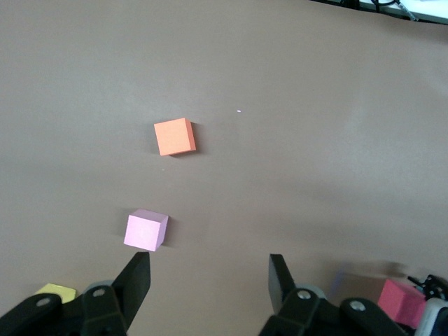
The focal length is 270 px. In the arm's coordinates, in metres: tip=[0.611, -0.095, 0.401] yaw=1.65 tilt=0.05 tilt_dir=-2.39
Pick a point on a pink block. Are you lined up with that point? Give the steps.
Pink block: at (147, 225)
Where the gripper would land: (227, 190)
Offset right in the picture ≈ -0.153 m
Offset up in the picture ≈ -0.059 m
Picture right, in the arm's axes = (cos(yaw), sin(yaw)) = (cos(1.65), sin(1.65)) = (-0.079, 0.997)
Picture up, in the arm's axes = (-sin(yaw), cos(yaw)) = (-0.997, -0.079)
Move = offset right × picture right + offset up × picture up = -0.153 × (-0.079, 0.997) + (-0.059) × (-0.997, -0.079) = (0.071, -0.148) m
Goal = tip + move = (0.611, -0.095) + (0.071, -0.148) = (0.682, -0.243) m
Length of the move = √(0.071² + (-0.148)²) = 0.164 m
Lined up (within 0.02 m)? 0.164 ≥ 0.02, so no
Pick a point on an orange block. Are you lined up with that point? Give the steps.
Orange block: at (173, 133)
Where the gripper would land: (227, 190)
Offset right in the picture ≈ -0.096 m
Offset up in the picture ≈ 0.116 m
Picture right, in the arm's axes = (cos(yaw), sin(yaw)) = (cos(1.65), sin(1.65)) = (-0.079, 0.997)
Picture up, in the arm's axes = (-sin(yaw), cos(yaw)) = (-0.997, -0.079)
Move = offset right × picture right + offset up × picture up = -0.096 × (-0.079, 0.997) + 0.116 × (-0.997, -0.079) = (-0.108, -0.105) m
Goal = tip + move = (0.611, -0.095) + (-0.108, -0.105) = (0.503, -0.200) m
Length of the move = √((-0.108)² + (-0.105)²) = 0.151 m
Lined up (within 0.02 m)? 0.151 ≥ 0.02, so no
